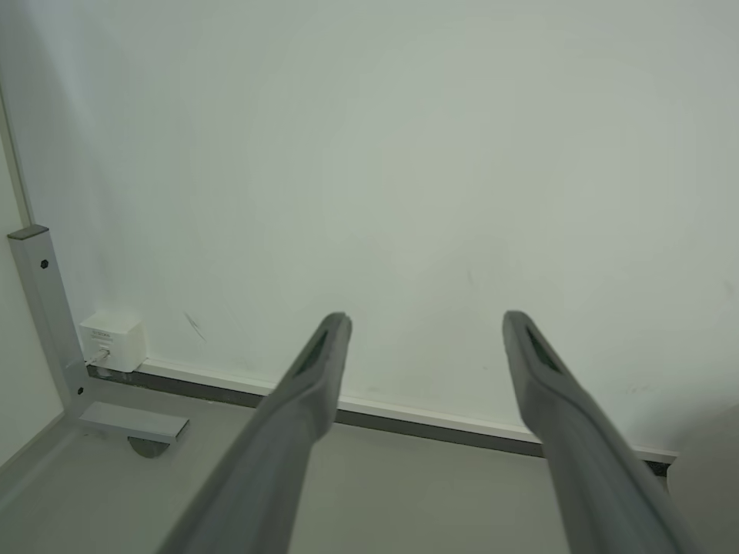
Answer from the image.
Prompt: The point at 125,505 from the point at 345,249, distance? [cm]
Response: About 52.4 centimetres

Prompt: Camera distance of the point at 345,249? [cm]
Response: About 62.2 centimetres

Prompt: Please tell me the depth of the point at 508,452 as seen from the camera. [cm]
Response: About 74.6 centimetres

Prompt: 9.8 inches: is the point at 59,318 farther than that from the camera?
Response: Yes

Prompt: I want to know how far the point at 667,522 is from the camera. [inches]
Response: About 1.8 inches

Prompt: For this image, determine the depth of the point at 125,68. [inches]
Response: About 22.4 inches

